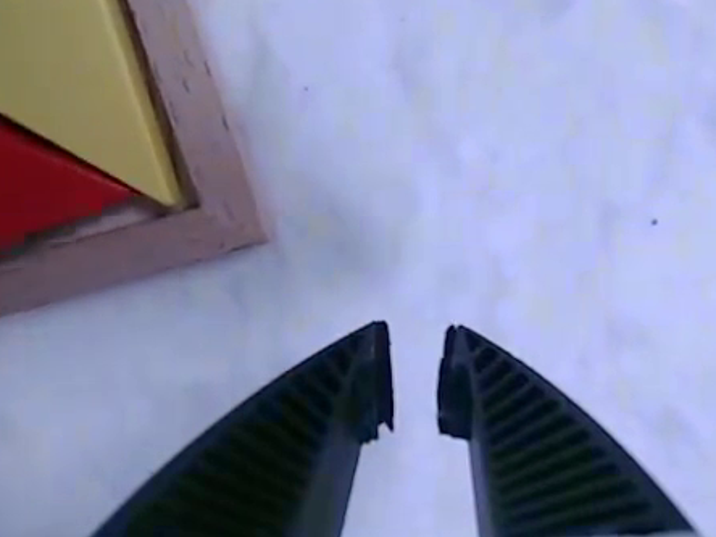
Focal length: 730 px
the surface at 494,213 range from camera:
14.1 cm
the surface at 405,5 range from camera:
13.1 cm
the surface at 24,391 range from camera:
15.3 cm
the surface at 21,202 range from camera:
13.4 cm
the surface at 639,536 range from camera:
8.1 cm
the surface at 210,279 range from camera:
14.6 cm
